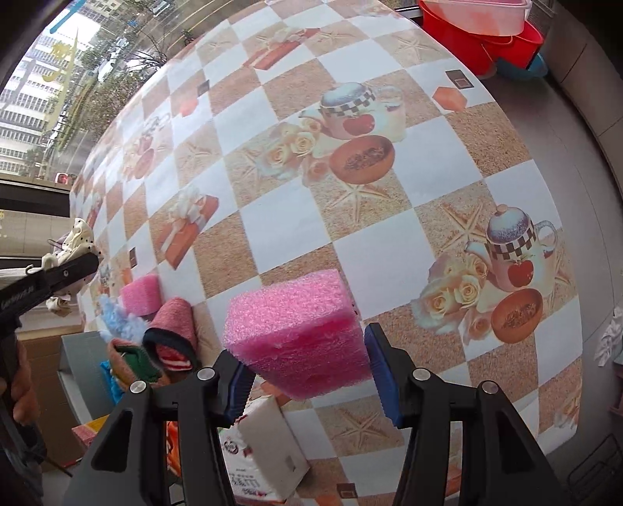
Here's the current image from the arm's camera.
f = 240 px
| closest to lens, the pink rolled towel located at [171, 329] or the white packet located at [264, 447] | The white packet |
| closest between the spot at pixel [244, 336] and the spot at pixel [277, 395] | The spot at pixel [244, 336] |
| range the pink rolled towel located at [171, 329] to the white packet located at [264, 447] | 0.135 metres |
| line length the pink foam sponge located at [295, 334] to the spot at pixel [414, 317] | 0.117 metres |
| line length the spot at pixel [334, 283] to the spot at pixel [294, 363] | 0.035 metres |
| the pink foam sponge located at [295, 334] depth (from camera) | 0.077 metres |
